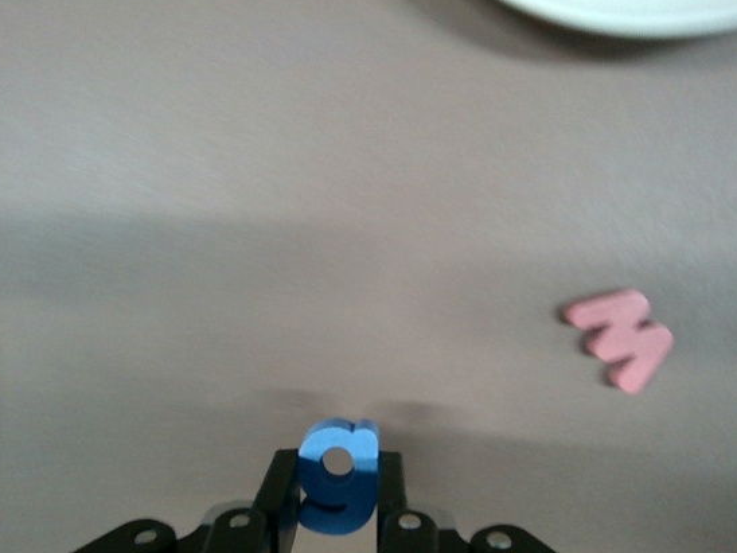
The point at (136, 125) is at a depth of 8 inches.
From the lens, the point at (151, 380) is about 8 inches away.
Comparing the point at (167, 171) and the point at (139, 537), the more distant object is the point at (167, 171).
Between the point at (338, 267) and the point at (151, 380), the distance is 3 inches.
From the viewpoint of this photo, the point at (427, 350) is 7 inches away.
